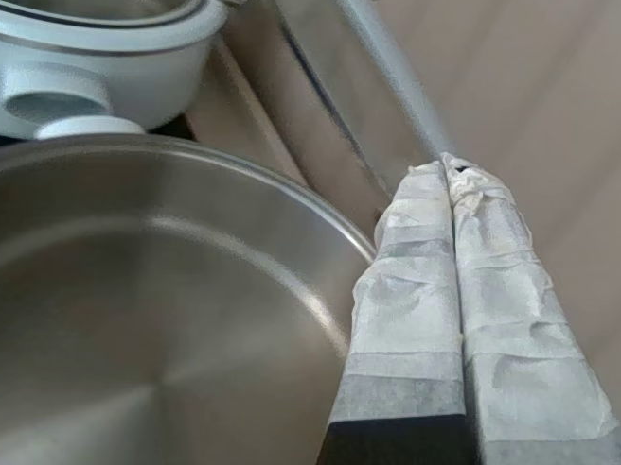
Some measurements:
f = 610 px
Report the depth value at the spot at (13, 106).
It's roughly 0.502 meters from the lens.
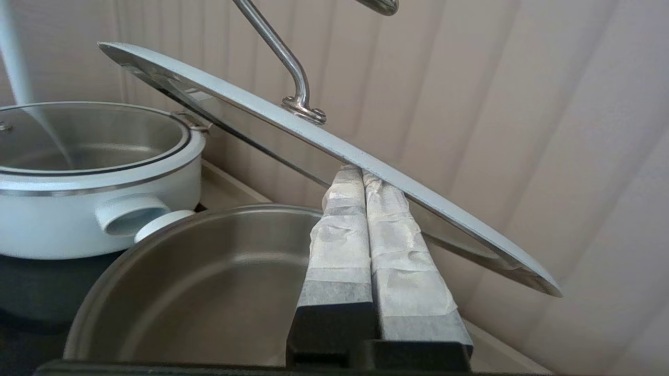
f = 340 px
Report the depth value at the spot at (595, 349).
It's roughly 0.354 meters from the lens.
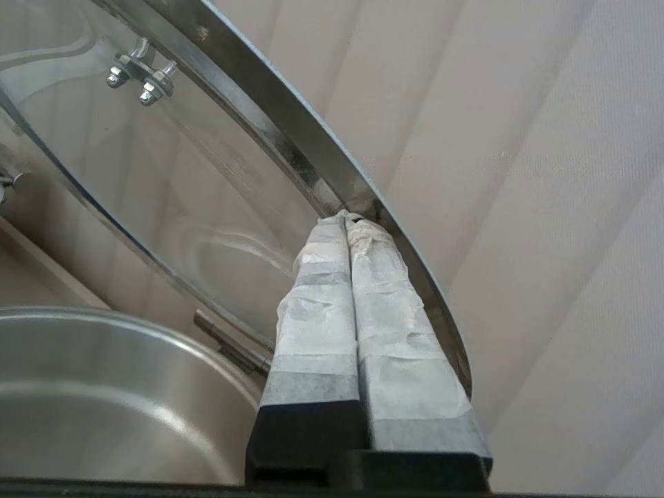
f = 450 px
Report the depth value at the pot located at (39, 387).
It's roughly 0.356 meters from the lens.
